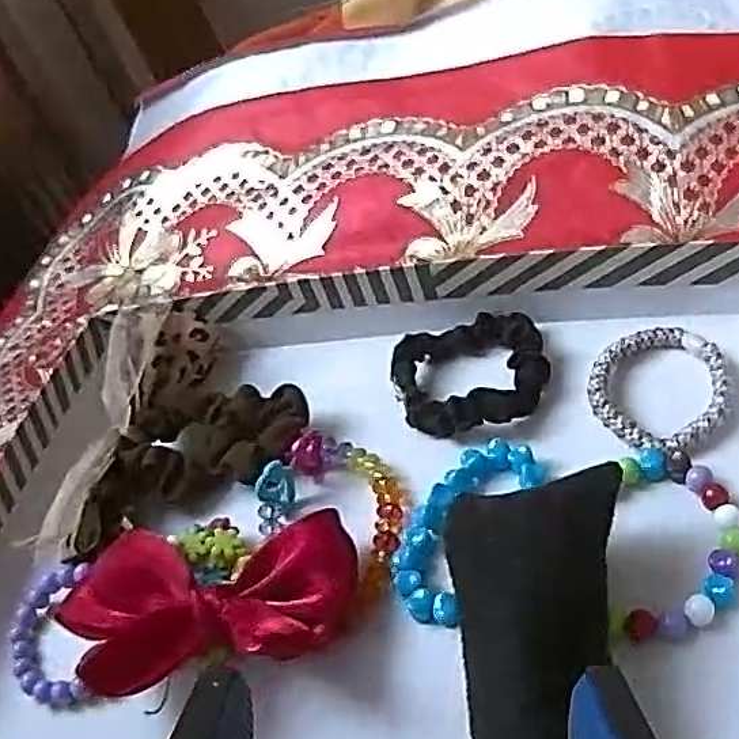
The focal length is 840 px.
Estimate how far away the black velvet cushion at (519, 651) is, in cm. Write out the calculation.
Actual size ≈ 4.0 cm
Edge pixels: (463, 648), (607, 658)
Size in pixels = √((607 - 463)² + (658 - 648)²) = 144 px
Depth = focal length × actual size / size in pixels = 840 × 4.0 / 144 = 23.3 cm
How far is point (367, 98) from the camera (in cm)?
45.2
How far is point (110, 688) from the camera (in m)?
0.250
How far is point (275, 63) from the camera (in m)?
0.488
